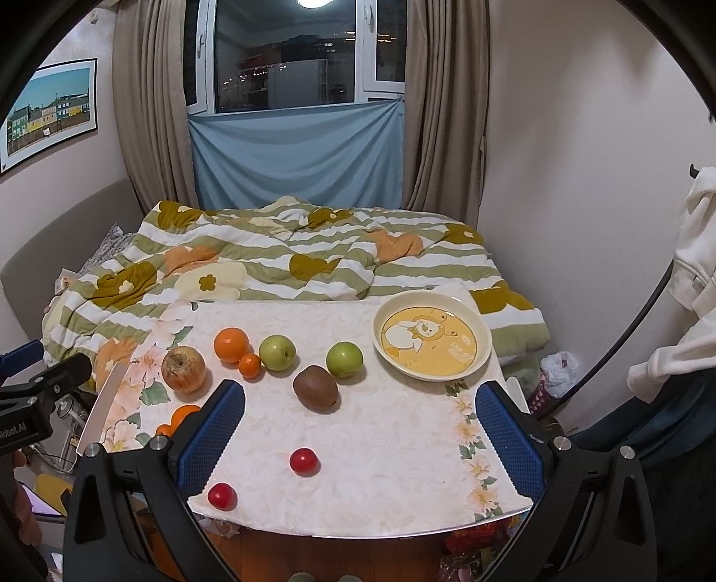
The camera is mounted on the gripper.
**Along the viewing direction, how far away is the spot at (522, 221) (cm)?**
~97.8 cm.

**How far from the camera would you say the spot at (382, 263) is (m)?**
~0.998 m.

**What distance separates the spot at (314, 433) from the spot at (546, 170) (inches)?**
~43.1 in.

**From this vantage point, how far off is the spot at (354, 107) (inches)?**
~49.2 in.

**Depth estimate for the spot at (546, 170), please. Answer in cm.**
~75.2 cm.

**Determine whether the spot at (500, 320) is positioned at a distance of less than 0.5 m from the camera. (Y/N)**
N.

